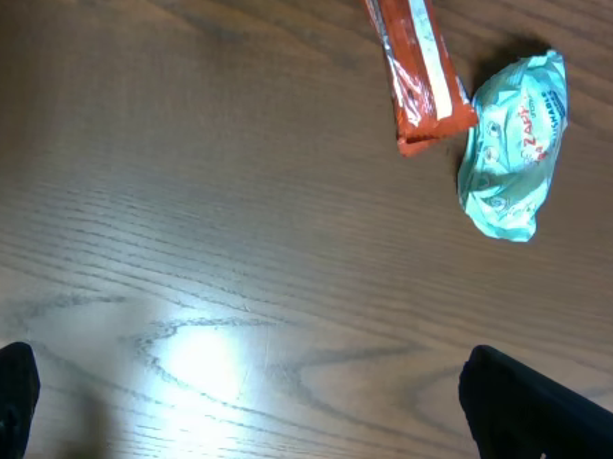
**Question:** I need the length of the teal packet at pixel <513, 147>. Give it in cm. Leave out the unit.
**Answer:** 11.7

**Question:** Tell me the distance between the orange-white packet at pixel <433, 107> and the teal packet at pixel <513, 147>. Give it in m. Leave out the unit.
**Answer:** 0.057

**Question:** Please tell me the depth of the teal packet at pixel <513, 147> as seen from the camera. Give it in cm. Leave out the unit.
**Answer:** 27.5

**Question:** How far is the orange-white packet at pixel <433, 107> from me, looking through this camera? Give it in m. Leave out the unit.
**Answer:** 0.273

